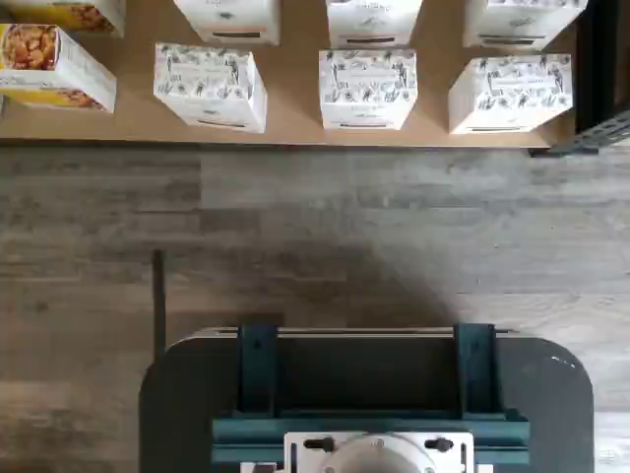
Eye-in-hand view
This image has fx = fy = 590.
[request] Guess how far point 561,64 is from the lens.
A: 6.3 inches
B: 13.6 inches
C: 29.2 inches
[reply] C
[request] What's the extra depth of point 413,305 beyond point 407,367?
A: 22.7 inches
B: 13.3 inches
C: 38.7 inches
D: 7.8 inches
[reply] B
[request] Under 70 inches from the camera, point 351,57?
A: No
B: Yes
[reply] B
